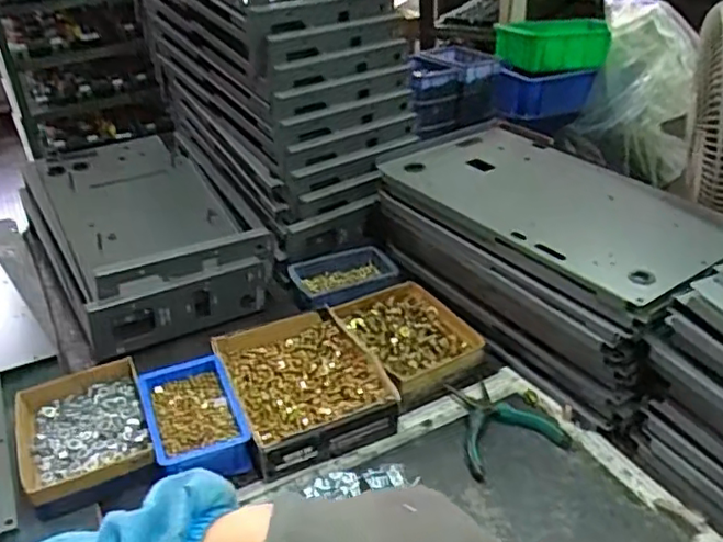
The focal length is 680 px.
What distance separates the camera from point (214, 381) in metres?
0.81

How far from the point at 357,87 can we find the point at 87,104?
39.03 inches

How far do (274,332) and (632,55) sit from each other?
0.93m

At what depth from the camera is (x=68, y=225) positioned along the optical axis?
42.22 inches

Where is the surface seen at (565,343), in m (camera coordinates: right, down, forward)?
(0.234, 0.084, 0.789)

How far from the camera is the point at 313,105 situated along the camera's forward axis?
3.093 feet

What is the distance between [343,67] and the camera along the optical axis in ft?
3.16

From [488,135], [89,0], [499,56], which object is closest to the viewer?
[488,135]

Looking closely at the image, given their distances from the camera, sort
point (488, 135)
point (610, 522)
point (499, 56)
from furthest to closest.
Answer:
point (499, 56) → point (488, 135) → point (610, 522)

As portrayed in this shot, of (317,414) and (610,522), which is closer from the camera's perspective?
(610,522)

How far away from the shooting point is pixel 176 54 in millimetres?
1120

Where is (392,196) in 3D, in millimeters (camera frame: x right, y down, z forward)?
(41, -100, 923)

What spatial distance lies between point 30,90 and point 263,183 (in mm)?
1092

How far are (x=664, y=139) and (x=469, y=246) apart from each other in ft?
2.04

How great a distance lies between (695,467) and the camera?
71.4 centimetres

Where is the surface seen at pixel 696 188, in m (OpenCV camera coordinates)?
(0.456, -0.113, 0.942)

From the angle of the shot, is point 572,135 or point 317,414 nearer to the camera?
point 317,414

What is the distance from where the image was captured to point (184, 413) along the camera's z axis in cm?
76.7

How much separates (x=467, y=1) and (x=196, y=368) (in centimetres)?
168.1

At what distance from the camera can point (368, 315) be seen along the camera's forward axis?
92.2 centimetres

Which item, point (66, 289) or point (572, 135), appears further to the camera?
point (572, 135)

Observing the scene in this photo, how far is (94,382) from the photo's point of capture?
82.8 cm

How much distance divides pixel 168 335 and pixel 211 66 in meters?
0.41
